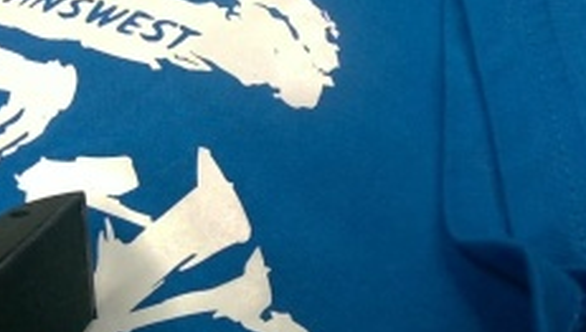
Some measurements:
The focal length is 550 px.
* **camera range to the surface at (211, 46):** 12 cm.
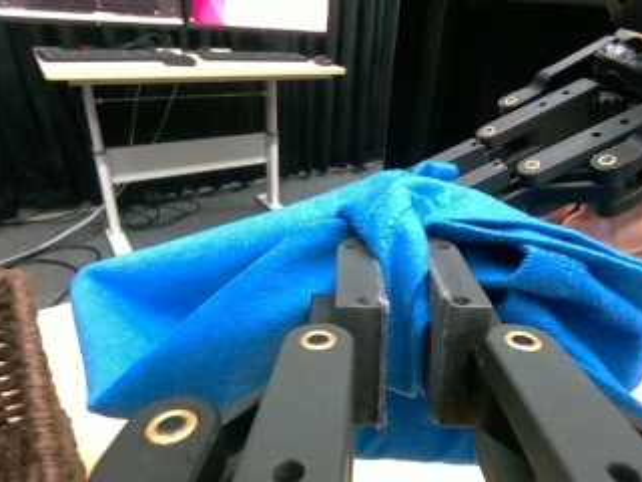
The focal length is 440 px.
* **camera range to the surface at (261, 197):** 237 cm.
